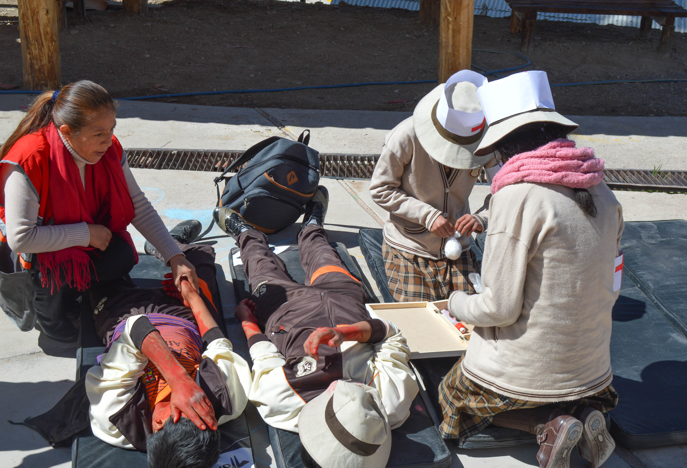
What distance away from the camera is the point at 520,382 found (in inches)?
90.7

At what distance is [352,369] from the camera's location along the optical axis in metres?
2.55

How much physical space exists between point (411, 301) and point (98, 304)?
145 centimetres

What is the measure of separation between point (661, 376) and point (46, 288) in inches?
105

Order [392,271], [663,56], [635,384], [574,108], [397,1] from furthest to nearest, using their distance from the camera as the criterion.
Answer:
[397,1] > [663,56] > [574,108] > [392,271] > [635,384]

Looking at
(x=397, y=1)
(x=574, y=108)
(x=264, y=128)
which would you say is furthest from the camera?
(x=397, y=1)

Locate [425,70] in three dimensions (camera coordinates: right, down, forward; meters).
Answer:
(0.97, -1.93, 7.97)

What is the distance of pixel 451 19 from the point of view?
660cm

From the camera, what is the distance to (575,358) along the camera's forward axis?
2278 mm

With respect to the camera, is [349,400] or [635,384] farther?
[635,384]

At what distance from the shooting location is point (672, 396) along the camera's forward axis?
110 inches

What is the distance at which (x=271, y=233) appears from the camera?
4.00 metres

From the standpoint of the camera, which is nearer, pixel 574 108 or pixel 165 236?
pixel 165 236

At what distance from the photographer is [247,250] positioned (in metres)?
3.46

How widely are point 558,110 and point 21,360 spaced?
5.78 meters

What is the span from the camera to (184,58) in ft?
26.2

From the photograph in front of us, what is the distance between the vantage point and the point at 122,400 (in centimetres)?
235

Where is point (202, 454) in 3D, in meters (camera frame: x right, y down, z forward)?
(-0.46, 0.72, 2.16)

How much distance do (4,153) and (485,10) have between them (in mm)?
10002

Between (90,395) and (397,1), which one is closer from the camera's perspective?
(90,395)

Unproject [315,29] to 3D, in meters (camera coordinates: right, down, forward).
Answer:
(-0.39, -2.86, 9.39)

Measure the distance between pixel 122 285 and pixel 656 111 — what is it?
20.2 ft

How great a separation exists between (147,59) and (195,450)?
6.59 m
